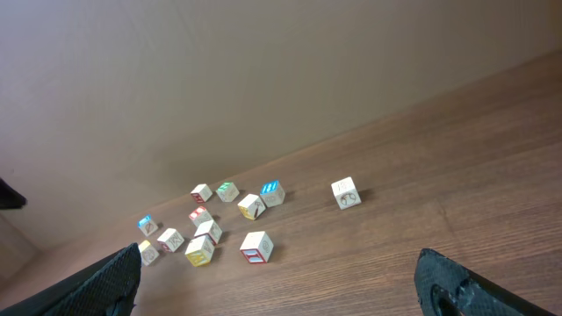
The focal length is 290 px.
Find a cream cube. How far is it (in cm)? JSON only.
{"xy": [256, 249], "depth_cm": 36.5}
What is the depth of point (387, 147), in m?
0.483
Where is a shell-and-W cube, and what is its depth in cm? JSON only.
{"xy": [250, 205], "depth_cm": 47.1}
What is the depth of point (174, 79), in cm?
60.3
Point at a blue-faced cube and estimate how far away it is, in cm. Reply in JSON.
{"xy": [272, 193], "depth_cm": 47.4}
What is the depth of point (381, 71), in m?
0.554
